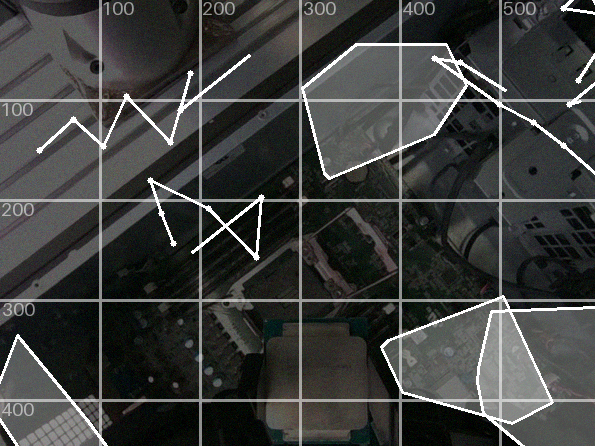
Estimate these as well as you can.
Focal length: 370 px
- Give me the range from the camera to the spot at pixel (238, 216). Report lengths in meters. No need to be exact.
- 0.33 metres
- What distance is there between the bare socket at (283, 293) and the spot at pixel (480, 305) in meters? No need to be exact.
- 0.17 metres
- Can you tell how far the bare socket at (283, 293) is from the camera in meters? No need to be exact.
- 0.32 metres
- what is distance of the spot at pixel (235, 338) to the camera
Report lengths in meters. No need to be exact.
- 0.32 metres
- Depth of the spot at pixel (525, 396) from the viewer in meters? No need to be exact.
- 0.31 metres
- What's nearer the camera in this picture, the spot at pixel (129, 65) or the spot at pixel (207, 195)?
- the spot at pixel (207, 195)
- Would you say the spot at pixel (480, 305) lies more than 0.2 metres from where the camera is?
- yes
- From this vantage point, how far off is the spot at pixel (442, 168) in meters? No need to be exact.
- 0.34 metres
